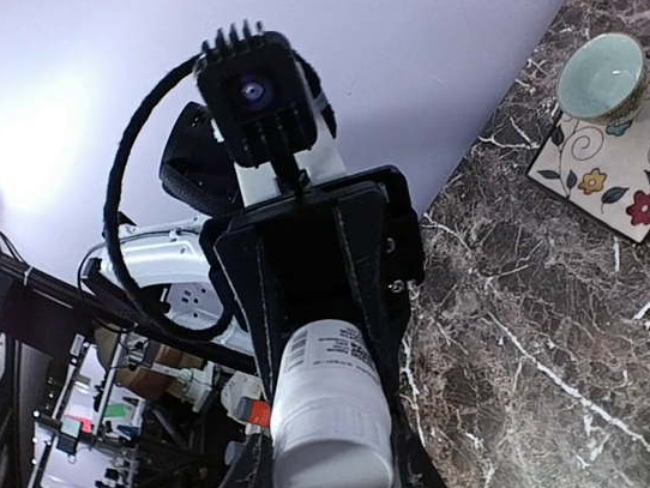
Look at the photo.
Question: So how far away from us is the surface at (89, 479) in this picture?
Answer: The surface at (89, 479) sits about 109.3 in away.

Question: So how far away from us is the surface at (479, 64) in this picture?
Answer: The surface at (479, 64) sits about 24.6 in away.

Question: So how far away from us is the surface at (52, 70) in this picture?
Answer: The surface at (52, 70) sits about 21.1 in away.

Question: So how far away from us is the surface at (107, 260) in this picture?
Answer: The surface at (107, 260) sits about 15.9 in away.

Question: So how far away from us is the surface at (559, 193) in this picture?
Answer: The surface at (559, 193) sits about 16.5 in away.

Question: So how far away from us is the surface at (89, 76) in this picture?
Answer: The surface at (89, 76) sits about 21.9 in away.

